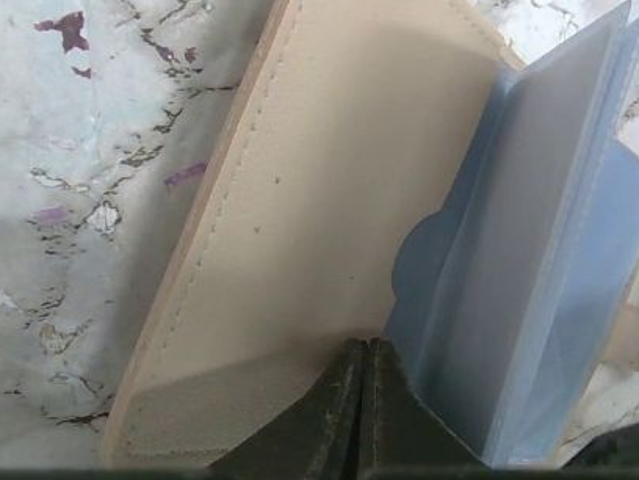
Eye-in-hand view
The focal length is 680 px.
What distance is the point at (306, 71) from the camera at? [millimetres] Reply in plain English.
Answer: 112 millimeters from the camera.
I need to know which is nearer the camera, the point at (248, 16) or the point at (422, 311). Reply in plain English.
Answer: The point at (248, 16) is closest.
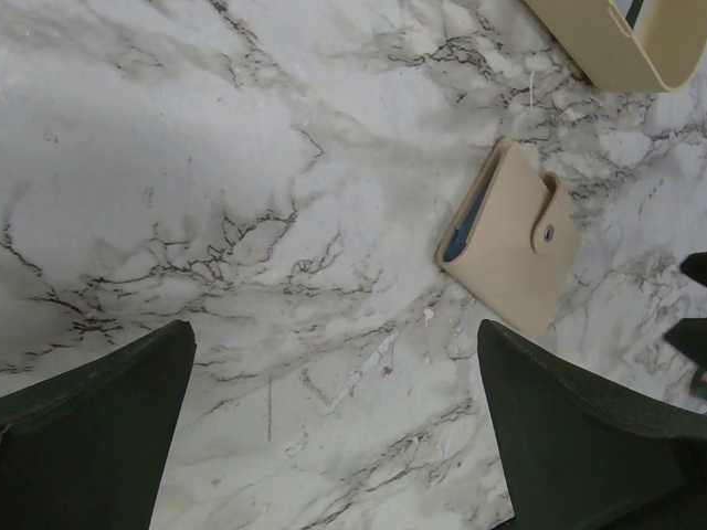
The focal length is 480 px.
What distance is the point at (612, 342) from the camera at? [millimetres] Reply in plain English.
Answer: 401 millimeters from the camera.
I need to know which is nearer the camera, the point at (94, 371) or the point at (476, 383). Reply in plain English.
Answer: The point at (94, 371) is closest.
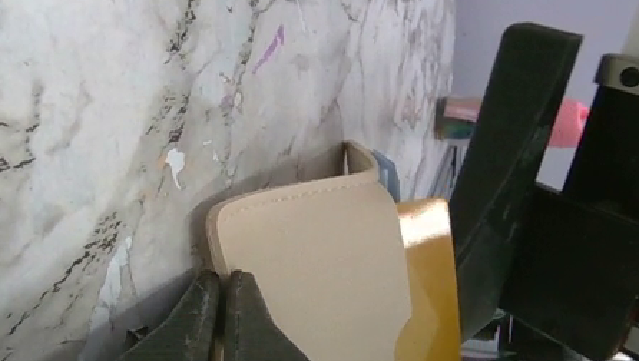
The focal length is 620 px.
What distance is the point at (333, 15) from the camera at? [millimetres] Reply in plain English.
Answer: 241 millimeters from the camera.
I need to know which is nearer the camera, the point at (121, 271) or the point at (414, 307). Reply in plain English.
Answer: The point at (121, 271) is closest.
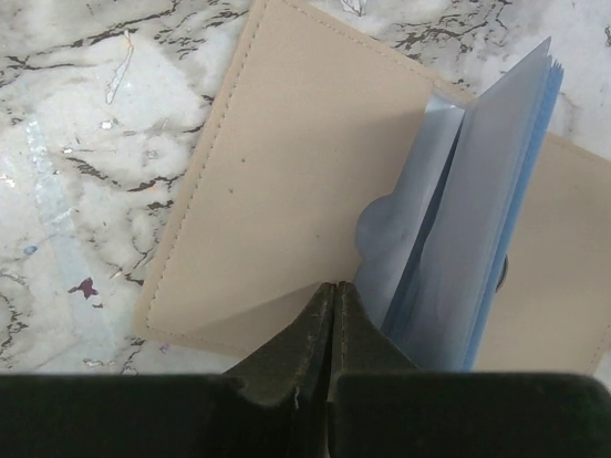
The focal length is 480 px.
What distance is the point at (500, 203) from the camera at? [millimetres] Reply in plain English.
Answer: 100 millimeters from the camera.
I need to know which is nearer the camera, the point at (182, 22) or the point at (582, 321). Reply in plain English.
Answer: The point at (182, 22) is closest.
